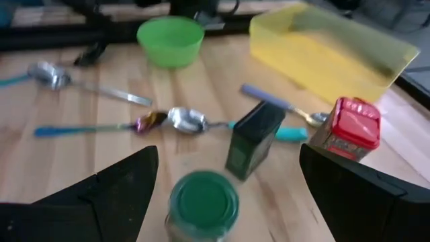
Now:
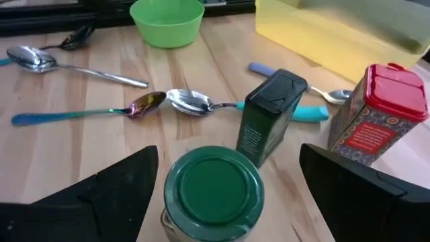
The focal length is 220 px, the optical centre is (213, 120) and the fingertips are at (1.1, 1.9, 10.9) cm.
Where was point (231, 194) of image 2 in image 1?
[216, 206]
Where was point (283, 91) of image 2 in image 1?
[263, 122]
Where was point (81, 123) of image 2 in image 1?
[94, 137]
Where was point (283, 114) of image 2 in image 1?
[264, 141]
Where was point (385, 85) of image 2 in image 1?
[348, 117]
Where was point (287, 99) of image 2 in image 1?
[267, 129]
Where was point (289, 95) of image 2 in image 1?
[269, 125]
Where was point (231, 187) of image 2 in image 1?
[216, 201]
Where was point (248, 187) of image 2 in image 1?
[228, 201]
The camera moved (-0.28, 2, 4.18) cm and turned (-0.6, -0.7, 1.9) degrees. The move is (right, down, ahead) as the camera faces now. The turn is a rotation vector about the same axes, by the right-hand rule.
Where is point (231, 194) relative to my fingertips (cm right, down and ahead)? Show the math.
Match in image 1: (216, 206)
Lens distortion: small
Without the rotation = (216, 206) rotated by (0.6, 0.7, -1.9) degrees = (221, 203)
Disparity in x = 221 − 231 = -10 px
Pixels from centre = 221 − 213 = 8 px
Depth = (focal length × move right − pixels from centre × move ahead) / disparity = (220 × (-0.28) − 8 × 4.18) / (-10) = (-61.6 − 33.44) / (-10) = -95.04 / (-10) = 9.5 cm
Right of the camera = (x − centre x) × depth / focal length = (231 − 213) × 9.5 / 220 = 0.8 cm
Down from the camera = (y − centre y) × depth / focal length = (194 − 120) × 9.5 / 220 = 3.2 cm
From the fingertips = (right, down, depth) − fingertips = (0.8, 3.2, 9.5) − (1.1, 1.9, 10.9) = (-0.3, 1.3, -1.4) cm
Between the fingers? yes
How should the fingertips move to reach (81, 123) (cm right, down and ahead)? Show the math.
Match in image 1: (94, 137)
Lens distortion: small
Without the rotation = (94, 137) rotated by (0.6, 0.7, -1.9) degrees = (98, 138)
Disparity in x = 98 − 81 = 17 px
Pixels from centre = 98 − 213 = -115 px
Depth = (focal length × move right − pixels from centre × move ahead) / disparity = (220 × (-0.28) − (-115) × 4.18) / 17 = (-61.6 − (-480.7)) / 17 = 419.1 / 17 = 24.7 cm
Right of the camera = (x − centre x) × depth / focal length = (81 − 213) × 24.7 / 220 = -14.8 cm
Down from the camera = (y − centre y) × depth / focal length = (123 − 120) × 24.7 / 220 = 0.3 cm
From the fingertips = (right, down, depth) − fingertips = (-14.8, 0.3, 24.7) − (1.1, 1.9, 10.9) = (-15.9, -1.6, 13.8) cm
Between the fingers? no
